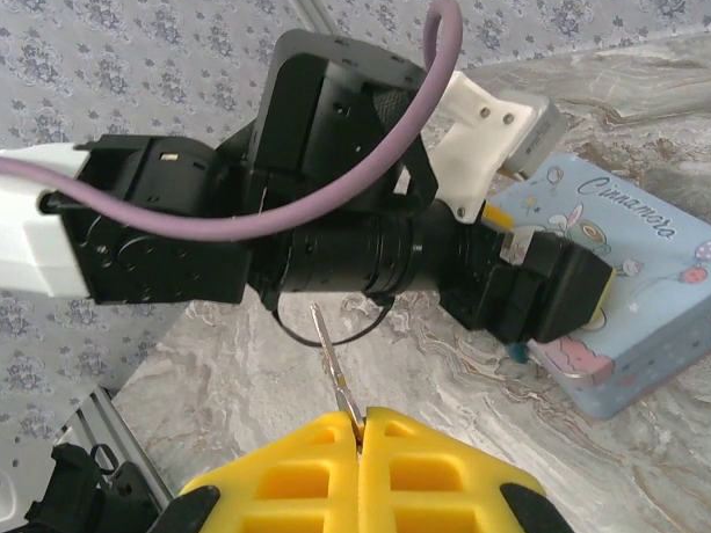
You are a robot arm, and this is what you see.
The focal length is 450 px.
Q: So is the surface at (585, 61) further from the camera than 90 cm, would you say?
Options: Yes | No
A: No
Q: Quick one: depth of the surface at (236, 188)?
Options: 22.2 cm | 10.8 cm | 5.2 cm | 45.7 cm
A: 22.2 cm
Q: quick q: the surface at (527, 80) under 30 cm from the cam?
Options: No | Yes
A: No
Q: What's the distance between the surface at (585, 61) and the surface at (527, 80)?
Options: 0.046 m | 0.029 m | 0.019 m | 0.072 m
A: 0.072 m
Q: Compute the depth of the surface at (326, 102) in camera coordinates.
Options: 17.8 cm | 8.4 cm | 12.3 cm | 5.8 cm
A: 17.8 cm
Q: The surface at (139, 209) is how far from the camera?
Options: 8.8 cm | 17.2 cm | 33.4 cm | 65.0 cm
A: 17.2 cm
